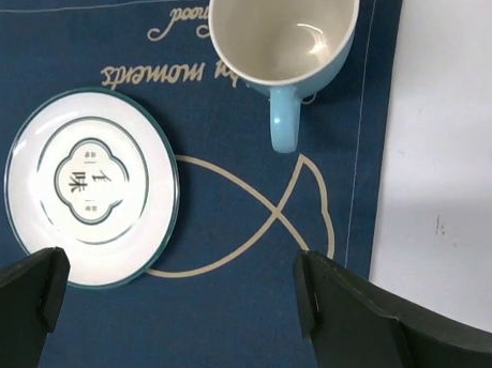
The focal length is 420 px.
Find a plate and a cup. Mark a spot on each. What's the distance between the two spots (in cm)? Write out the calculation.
Plate: at (91, 175), depth ≈ 38.6 cm
Cup: at (284, 8), depth ≈ 29.3 cm
Gap across the image ≈ 19.3 cm
Depth gap = 38.6 − 29.3 = 9.3 cm
Distance = √(gap across the image² + depth gap²) = √(19.3² + 9.3²) = 21.4 cm
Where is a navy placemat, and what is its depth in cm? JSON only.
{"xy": [200, 334], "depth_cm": 36.2}
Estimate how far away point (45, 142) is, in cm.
39.8
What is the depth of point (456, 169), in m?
0.29
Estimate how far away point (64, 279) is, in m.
0.16
